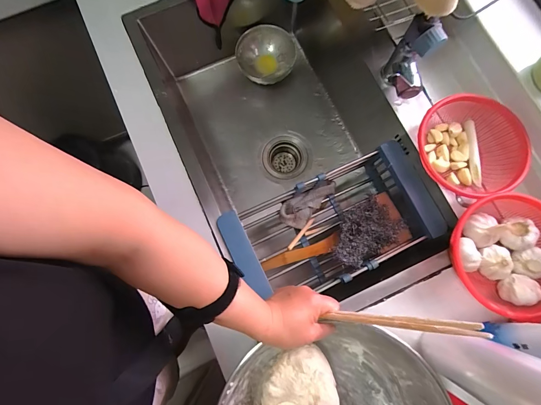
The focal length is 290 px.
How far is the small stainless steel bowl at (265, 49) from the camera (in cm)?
70.9
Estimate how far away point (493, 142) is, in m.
0.457
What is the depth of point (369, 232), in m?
0.521
